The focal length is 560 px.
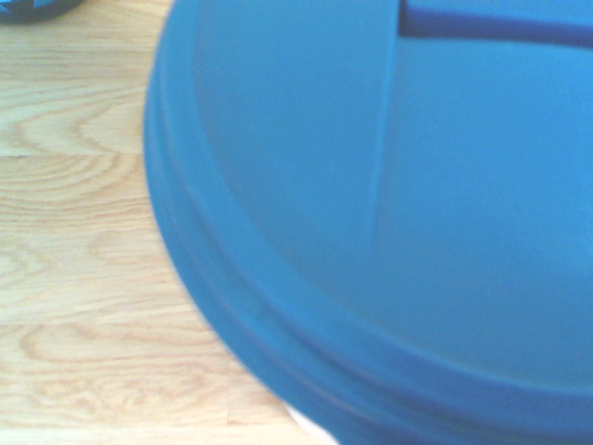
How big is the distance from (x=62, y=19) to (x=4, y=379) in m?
0.234

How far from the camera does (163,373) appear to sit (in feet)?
0.914

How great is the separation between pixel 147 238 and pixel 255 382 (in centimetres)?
9.8

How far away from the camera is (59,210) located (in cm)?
31.7

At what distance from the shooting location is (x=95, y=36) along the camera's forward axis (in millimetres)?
372

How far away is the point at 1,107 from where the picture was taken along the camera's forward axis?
1.141 feet

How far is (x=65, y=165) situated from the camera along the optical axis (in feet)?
1.081

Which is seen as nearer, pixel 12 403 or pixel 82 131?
pixel 12 403

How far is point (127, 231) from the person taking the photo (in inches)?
12.26

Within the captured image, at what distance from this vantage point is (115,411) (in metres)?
0.271

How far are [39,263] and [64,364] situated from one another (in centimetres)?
5.8

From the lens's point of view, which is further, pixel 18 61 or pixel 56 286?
pixel 18 61

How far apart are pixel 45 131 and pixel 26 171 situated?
1.11 inches

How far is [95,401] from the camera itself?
10.75 inches

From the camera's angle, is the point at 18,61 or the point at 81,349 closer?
the point at 81,349

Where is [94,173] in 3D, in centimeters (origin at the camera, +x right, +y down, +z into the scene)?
(-11.8, -2.5, 32.7)

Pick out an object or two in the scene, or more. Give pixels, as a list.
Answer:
- blurred blue lid (371, 203)

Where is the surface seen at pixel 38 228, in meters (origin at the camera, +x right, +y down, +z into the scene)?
(-0.143, 0.006, 0.313)
